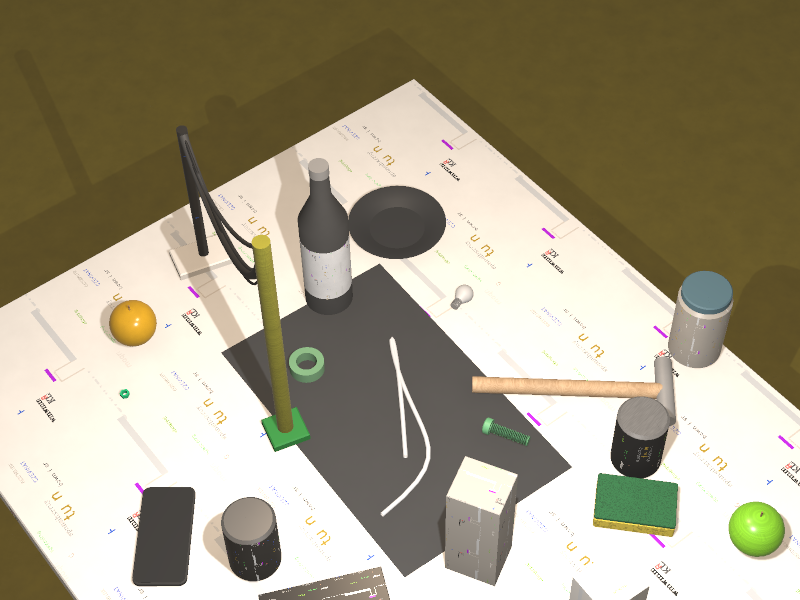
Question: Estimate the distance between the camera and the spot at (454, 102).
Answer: ~4.01 m

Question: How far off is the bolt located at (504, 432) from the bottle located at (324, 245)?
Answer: ~0.39 m

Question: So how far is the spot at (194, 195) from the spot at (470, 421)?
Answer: ~0.55 m

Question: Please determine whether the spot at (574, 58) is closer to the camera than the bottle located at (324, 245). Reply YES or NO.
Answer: NO

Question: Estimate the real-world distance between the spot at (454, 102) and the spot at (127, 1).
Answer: ~1.02 m

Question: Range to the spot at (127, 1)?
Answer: ~4.29 m

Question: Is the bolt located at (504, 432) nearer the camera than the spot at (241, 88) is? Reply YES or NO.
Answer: YES

